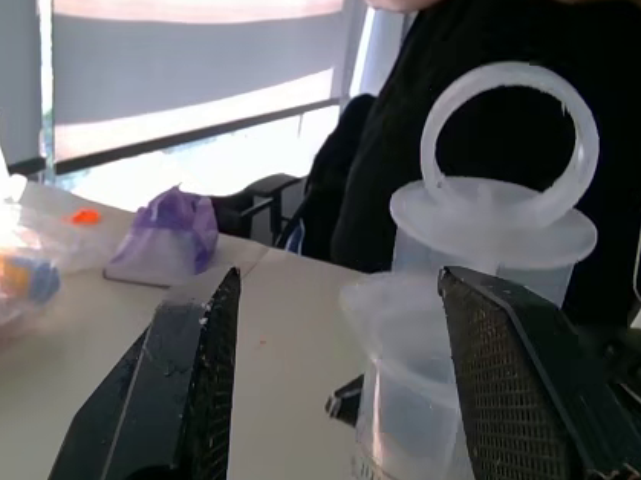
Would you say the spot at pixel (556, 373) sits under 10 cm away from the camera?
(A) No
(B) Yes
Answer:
B
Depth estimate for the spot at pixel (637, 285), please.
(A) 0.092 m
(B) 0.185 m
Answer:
B
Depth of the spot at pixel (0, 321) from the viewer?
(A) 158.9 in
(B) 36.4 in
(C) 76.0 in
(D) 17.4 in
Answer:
D
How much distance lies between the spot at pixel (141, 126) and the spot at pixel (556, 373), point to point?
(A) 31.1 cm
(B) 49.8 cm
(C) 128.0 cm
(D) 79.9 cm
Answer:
C
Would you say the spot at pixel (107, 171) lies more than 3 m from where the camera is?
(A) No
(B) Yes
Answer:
A
